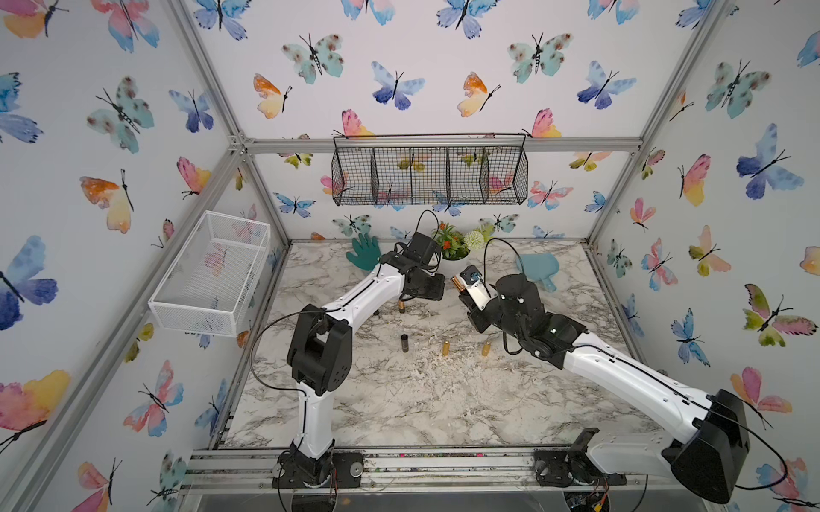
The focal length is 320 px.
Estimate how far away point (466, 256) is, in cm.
103.5
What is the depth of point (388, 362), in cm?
92.8
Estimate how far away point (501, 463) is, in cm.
77.0
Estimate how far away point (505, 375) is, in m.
0.903
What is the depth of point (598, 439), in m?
0.640
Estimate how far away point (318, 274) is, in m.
1.138
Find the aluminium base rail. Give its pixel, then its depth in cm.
(209, 469), 76.3 cm
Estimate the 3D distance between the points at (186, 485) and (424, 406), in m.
0.574
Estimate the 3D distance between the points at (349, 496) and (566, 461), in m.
0.509
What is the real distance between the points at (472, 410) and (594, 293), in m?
0.584
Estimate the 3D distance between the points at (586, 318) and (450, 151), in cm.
67.1
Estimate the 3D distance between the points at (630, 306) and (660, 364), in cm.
18.9
